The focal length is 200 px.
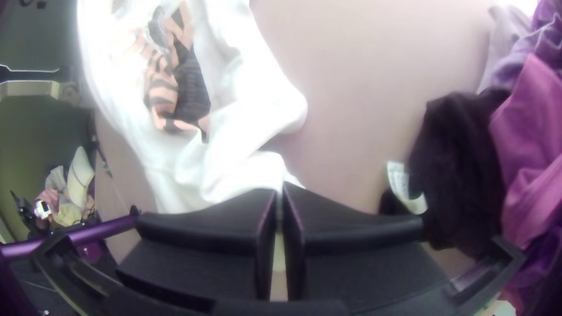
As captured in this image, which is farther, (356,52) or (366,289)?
(356,52)

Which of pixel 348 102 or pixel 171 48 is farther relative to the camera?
pixel 171 48

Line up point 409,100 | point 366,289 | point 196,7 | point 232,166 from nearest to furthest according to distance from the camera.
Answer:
1. point 366,289
2. point 232,166
3. point 409,100
4. point 196,7

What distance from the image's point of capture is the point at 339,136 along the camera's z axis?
6.36 inches

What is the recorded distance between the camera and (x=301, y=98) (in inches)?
6.65

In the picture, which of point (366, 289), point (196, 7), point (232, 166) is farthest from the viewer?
point (196, 7)

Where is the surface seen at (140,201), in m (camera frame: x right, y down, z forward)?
(-0.246, 0.117, 0.272)

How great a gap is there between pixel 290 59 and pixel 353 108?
0.236 feet

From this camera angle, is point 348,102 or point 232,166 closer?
point 232,166

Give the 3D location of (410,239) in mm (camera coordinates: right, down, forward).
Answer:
(31, 26, 37)

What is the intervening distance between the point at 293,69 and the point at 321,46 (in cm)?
3.3

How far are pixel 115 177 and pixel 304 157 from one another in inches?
15.80

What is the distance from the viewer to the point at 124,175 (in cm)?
29.0

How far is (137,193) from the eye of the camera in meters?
0.274

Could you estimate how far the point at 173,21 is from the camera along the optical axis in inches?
8.49

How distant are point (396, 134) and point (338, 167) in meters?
0.056

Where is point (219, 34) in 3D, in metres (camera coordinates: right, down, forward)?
(-0.063, -0.101, 0.180)

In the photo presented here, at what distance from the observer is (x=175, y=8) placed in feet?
0.714

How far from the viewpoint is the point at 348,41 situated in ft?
0.515

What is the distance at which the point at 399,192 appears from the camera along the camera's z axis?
4.79 inches

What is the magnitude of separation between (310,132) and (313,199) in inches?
4.15

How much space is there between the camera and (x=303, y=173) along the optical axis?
0.173 m

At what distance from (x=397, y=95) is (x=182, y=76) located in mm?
219
